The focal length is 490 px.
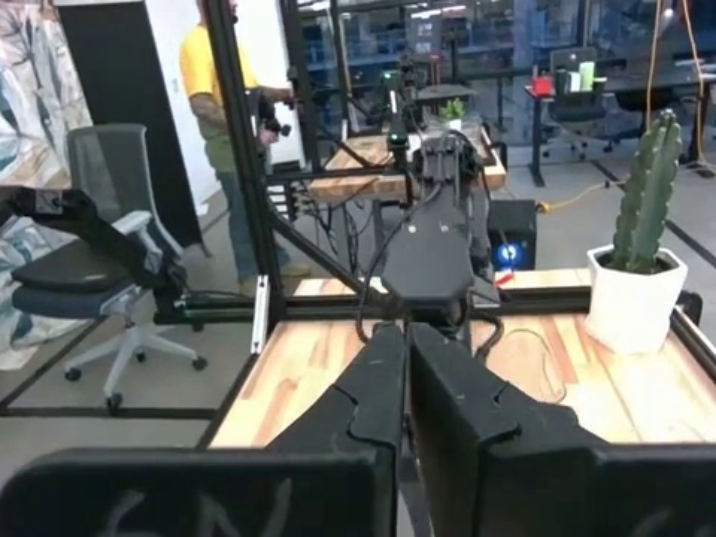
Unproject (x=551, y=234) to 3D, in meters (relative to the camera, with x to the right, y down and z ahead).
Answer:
(1.307, -0.228, 3.256)

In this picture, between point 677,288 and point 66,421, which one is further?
point 66,421

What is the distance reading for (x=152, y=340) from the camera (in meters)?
2.357

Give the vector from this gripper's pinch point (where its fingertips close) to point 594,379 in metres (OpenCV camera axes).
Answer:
(0.349, 0.153, 0.626)

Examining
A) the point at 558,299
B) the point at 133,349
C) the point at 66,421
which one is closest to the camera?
the point at 558,299

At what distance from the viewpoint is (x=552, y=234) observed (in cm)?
325.3

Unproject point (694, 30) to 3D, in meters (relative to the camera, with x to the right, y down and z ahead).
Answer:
(3.143, -2.222, 4.404)

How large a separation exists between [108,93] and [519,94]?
11.928ft

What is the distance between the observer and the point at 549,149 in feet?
15.993

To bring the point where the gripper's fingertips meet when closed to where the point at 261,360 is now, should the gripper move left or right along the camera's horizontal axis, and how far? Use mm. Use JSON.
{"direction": "left", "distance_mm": 187}

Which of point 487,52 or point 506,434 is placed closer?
point 506,434

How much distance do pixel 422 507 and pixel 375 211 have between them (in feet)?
9.013

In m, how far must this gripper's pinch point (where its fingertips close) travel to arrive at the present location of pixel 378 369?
0.031

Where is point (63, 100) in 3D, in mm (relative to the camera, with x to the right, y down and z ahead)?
(-1703, -970, 2805)

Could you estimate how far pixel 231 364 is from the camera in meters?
2.332

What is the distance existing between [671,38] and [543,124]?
1326mm

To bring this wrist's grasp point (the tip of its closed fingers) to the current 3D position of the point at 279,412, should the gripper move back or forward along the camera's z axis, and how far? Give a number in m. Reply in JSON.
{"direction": "forward", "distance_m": 0.645}

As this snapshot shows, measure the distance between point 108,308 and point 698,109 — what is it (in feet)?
15.633

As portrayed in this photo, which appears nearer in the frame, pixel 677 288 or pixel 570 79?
pixel 677 288

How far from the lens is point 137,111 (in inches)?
123.79

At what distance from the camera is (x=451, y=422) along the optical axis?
0.073 metres

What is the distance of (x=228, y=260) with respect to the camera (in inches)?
135.91

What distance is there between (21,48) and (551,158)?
173.39 inches

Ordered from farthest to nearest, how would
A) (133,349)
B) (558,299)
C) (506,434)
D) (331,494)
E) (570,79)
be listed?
(570,79)
(133,349)
(558,299)
(506,434)
(331,494)

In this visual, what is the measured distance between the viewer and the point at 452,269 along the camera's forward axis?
1.159 ft

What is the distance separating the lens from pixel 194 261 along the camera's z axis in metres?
3.491

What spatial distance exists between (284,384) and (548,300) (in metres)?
0.519
